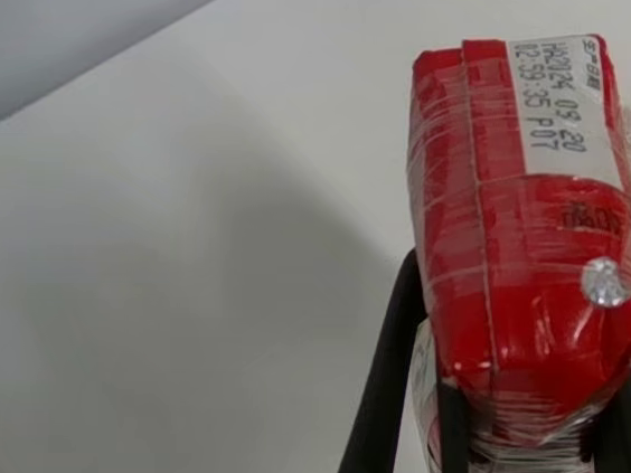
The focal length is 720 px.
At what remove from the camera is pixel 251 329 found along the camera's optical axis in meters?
0.259

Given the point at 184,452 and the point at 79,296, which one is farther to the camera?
the point at 79,296

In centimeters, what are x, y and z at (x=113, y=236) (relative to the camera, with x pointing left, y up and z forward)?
(7.2, -0.1, 28.5)

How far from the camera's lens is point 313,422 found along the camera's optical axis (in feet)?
0.788

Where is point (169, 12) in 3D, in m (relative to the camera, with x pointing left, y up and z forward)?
(0.060, 0.095, 0.336)

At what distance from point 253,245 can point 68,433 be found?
87 millimetres

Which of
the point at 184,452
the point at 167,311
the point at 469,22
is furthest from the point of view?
the point at 469,22

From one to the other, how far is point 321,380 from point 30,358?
0.101m

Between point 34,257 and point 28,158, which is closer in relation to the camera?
point 34,257

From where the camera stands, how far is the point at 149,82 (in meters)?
0.315

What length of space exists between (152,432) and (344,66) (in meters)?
0.158

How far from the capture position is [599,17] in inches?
11.49

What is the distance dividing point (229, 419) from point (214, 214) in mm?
78

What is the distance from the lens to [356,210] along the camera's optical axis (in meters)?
0.272

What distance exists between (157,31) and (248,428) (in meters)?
0.183

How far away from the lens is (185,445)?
245mm

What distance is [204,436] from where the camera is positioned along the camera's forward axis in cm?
24.5

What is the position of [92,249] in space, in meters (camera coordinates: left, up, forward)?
(0.079, -0.006, 0.284)

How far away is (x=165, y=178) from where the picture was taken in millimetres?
293

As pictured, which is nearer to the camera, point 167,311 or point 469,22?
point 167,311

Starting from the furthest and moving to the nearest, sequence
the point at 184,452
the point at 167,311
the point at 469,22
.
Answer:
the point at 469,22 > the point at 167,311 > the point at 184,452

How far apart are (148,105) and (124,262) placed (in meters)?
0.068

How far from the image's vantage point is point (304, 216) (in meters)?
0.275
